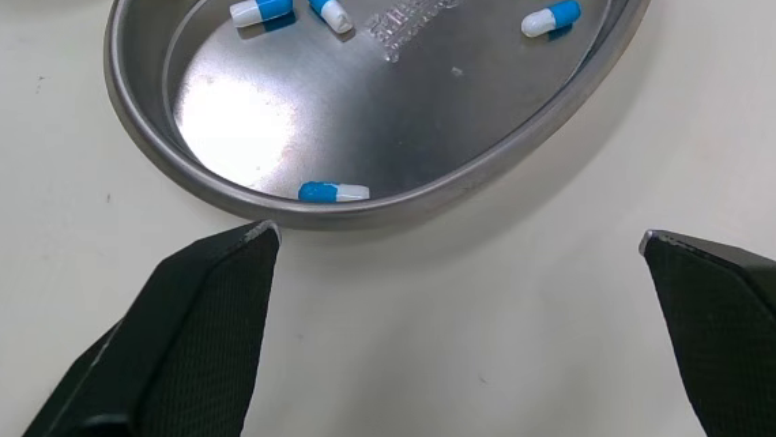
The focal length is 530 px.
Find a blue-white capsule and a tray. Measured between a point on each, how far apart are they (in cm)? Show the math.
Blue-white capsule: at (274, 4), depth ~ 16.1 cm
Tray: at (247, 115), depth ~ 15.5 cm
Difference in the image plane ~ 3.5 cm
Depth difference = 16.1 - 15.5 = 0.6 cm
Total distance = sqrt(difference in the image plane**2 + depth difference**2) = sqrt(3.5**2 + 0.6**2) = 3.6 cm
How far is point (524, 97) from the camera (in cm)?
16.4
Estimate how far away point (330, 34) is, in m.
0.166
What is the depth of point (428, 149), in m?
0.156
